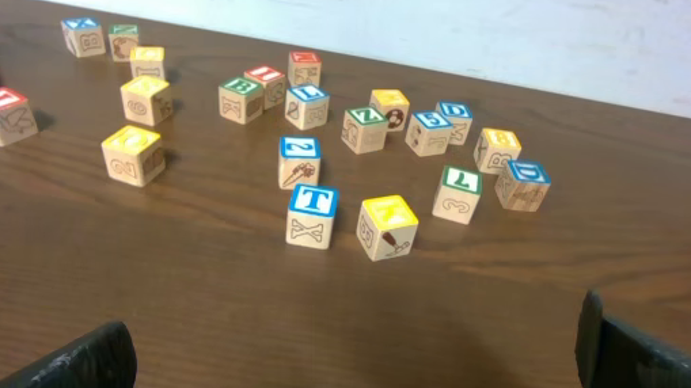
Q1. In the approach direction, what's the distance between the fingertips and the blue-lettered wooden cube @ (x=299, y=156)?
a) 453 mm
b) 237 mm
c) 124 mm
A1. b

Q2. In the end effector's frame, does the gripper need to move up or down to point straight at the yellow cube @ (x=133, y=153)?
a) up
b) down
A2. b

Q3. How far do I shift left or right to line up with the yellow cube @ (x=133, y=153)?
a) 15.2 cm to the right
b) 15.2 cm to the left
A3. b

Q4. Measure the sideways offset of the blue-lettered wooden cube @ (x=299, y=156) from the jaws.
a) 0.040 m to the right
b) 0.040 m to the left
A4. b

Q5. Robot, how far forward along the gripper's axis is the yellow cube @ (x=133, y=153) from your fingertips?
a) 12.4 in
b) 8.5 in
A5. b

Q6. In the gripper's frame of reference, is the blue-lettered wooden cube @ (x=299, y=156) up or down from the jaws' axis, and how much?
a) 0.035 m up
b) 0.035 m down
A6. b

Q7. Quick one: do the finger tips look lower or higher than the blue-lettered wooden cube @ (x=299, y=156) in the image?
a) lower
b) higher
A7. a

